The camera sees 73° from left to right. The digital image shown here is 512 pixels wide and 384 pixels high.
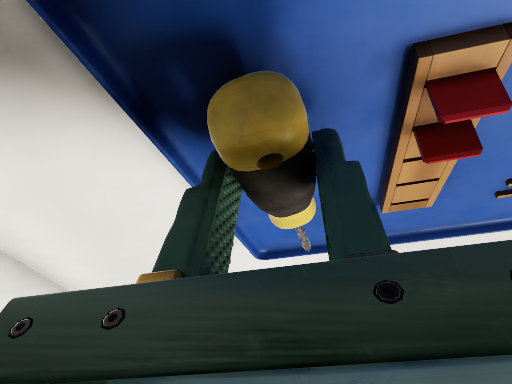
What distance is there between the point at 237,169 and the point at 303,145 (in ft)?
0.07

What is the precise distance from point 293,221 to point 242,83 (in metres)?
0.09

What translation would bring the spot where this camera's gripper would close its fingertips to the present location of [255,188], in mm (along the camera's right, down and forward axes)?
(-9, 13, -24)

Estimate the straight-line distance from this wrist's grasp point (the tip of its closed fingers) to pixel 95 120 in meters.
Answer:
0.09

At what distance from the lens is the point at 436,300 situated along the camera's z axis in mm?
54

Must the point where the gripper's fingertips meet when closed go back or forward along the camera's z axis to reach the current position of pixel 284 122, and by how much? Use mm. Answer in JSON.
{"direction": "back", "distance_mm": 50}

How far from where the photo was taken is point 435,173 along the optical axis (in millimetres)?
204

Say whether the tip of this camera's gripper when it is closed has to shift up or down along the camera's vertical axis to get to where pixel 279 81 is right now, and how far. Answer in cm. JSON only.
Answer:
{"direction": "up", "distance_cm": 2.0}

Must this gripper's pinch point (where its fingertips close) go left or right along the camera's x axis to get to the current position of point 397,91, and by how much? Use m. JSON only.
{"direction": "right", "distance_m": 0.053}

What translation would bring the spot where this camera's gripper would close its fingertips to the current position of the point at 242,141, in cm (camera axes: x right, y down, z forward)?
(-1.3, 0.0, -4.9)

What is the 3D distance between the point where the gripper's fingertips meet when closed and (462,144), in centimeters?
8.2

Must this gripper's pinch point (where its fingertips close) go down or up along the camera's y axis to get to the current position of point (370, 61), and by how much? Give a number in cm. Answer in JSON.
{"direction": "up", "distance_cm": 3.6}

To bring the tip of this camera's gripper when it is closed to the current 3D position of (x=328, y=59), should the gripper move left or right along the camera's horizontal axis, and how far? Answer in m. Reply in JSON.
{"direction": "right", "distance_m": 0.019}

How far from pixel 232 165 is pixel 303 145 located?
0.02 m

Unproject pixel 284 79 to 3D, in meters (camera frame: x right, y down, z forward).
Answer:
(0.009, -0.035, 0.109)

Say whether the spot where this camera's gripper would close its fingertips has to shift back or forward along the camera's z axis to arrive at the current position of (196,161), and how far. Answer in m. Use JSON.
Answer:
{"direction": "forward", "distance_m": 0.040}

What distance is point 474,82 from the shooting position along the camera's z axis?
130mm

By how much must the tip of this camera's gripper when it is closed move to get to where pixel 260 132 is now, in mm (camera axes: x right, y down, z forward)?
(-7, -3, -50)

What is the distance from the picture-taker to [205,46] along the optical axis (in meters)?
0.12

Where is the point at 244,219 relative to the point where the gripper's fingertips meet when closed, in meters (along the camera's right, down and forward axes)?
(-0.018, 0.036, 0.119)
